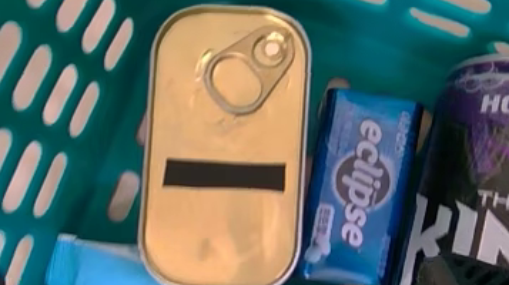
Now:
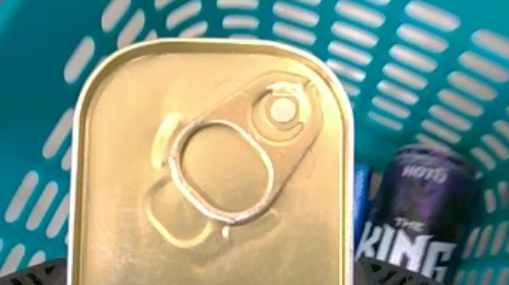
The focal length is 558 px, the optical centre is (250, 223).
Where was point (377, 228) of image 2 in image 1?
[442, 210]
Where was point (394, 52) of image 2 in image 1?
out of view
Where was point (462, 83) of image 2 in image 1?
out of view
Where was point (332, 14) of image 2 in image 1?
out of view
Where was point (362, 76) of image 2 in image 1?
out of view
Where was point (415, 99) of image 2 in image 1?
out of view
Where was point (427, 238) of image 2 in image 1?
out of view
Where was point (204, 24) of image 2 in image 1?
out of view
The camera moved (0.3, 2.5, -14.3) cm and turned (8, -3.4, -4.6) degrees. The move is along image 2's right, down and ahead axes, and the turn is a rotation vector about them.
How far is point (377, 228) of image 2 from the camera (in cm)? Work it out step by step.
Match in image 1: (442, 210)
Lens distortion: small
Corrected for the turn = (442, 210) rotated by (-8, 3.4, 4.6) degrees = (479, 306)
Shift in x = 479 - 377 = 102 px
Pixels from centre = 479 - 250 = 229 px
Depth = (focal length * move right - pixels from centre * move ahead) / shift = (558 * 0.3 - 229 * (-14.3)) / 102 = (167.4 - (-3274.7)) / 102 = 3442.1 / 102 = 33.7 cm
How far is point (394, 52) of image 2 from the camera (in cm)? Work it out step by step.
Match in image 1: out of view, so can't triangulate
Estimated depth ≈ 29.9 cm
